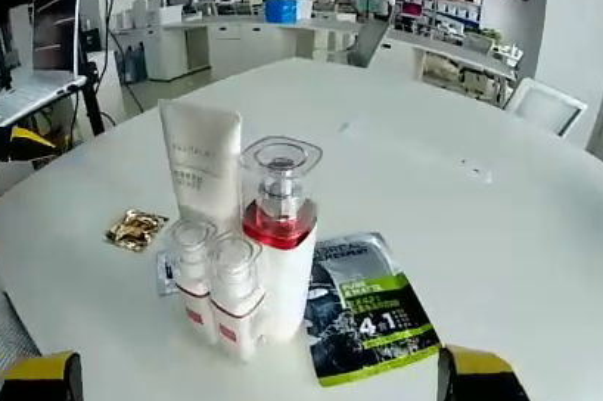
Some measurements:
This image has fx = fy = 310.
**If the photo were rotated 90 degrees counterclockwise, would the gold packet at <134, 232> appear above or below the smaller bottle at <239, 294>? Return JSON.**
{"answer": "below"}

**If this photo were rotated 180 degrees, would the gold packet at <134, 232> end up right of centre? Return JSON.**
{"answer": "yes"}

